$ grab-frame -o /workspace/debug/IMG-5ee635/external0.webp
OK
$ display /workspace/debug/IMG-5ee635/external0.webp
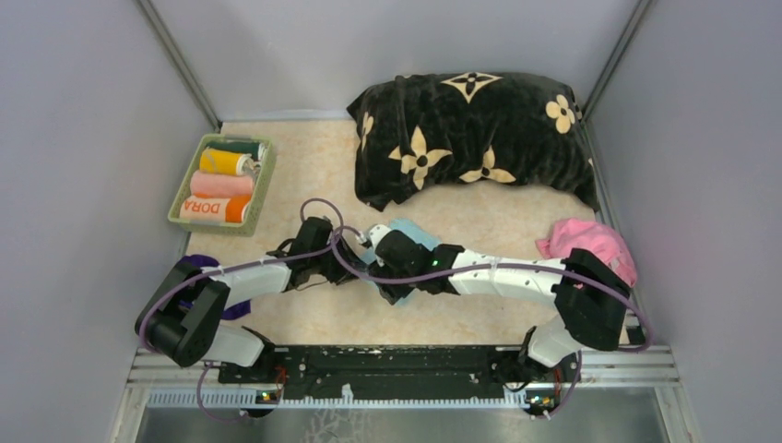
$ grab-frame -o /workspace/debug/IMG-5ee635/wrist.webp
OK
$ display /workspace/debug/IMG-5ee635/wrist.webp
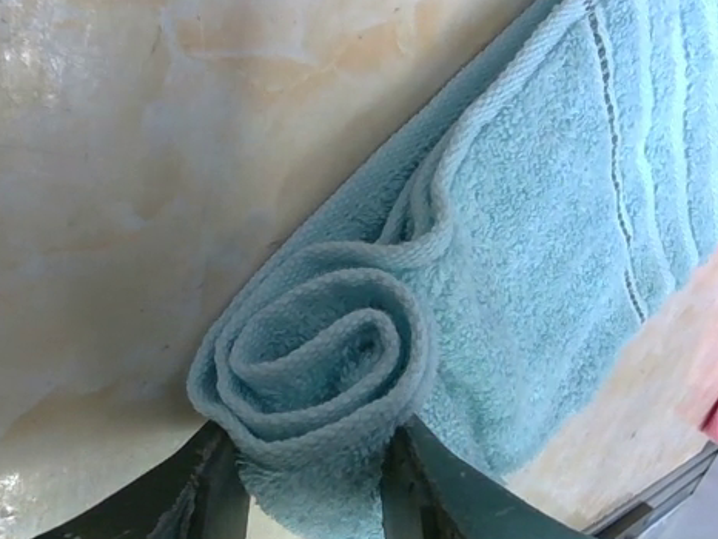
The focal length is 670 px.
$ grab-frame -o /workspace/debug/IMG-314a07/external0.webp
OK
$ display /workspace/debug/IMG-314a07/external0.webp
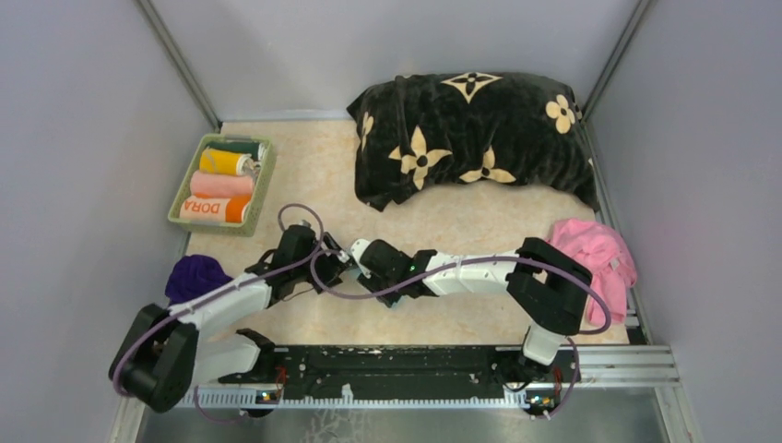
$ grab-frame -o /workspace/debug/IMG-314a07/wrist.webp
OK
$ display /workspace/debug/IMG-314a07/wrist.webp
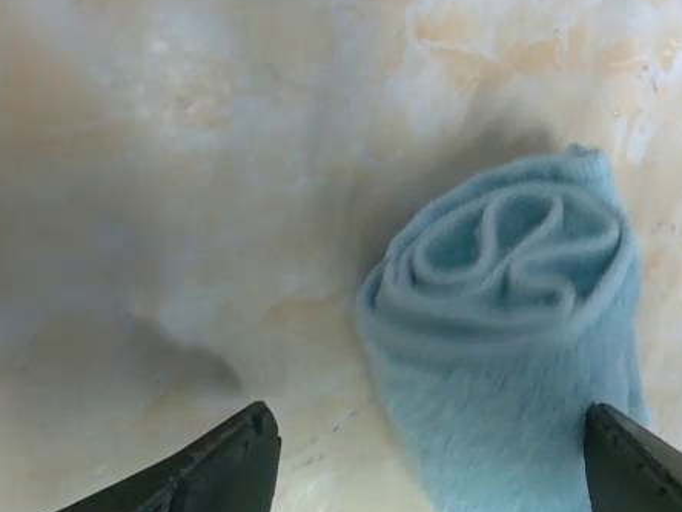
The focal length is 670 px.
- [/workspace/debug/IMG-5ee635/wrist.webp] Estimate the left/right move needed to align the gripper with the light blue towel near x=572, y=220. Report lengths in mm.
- 72 mm right
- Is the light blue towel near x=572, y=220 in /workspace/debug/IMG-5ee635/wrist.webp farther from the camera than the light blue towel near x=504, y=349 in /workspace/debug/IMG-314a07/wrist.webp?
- yep
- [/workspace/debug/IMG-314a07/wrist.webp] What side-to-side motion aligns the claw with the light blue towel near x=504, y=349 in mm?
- 16 mm right
